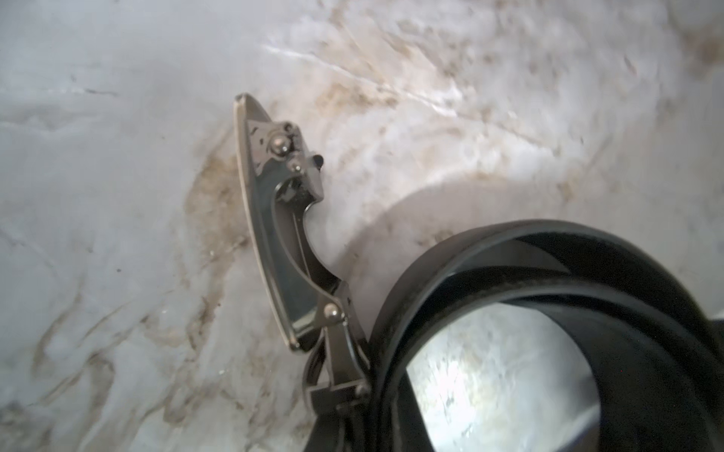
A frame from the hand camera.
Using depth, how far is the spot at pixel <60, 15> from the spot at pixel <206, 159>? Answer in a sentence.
The 3D distance between the spot at pixel <60, 15> and the spot at pixel <206, 159> comes to 7.7 centimetres.
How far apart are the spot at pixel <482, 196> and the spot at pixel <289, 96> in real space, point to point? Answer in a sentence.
The direct distance between the spot at pixel <482, 196> and the spot at pixel <289, 96> works out to 9.0 centimetres.
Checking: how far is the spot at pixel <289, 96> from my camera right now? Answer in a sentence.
The camera sees the spot at pixel <289, 96> at a depth of 10.5 centimetres.
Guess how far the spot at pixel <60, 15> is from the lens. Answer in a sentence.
From the look of it, the spot at pixel <60, 15> is 10.0 centimetres from the camera.
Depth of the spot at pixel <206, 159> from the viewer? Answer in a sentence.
The camera sees the spot at pixel <206, 159> at a depth of 10.1 centimetres.
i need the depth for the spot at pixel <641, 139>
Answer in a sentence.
In this image, the depth of the spot at pixel <641, 139> is roughly 11.5 centimetres.
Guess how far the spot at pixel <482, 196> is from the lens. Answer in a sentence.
The picture puts the spot at pixel <482, 196> at a depth of 10.8 centimetres.
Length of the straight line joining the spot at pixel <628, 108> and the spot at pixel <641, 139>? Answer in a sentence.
The estimated distance from the spot at pixel <641, 139> to the spot at pixel <628, 108> is 1.5 centimetres.
